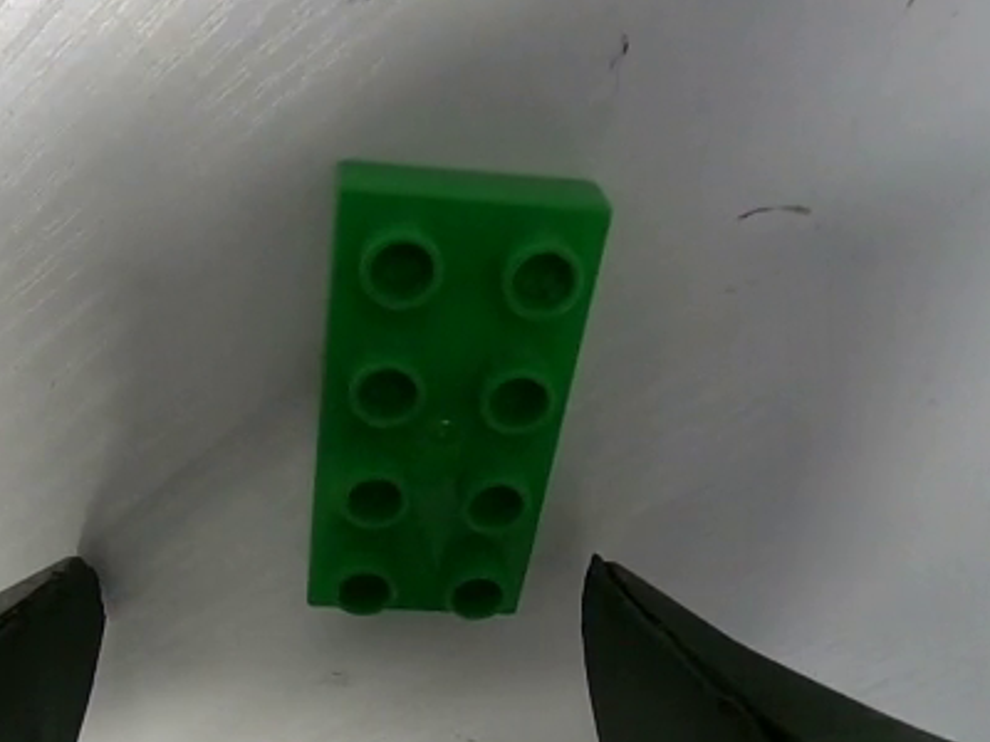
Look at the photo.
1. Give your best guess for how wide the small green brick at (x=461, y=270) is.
approx. 2.9cm
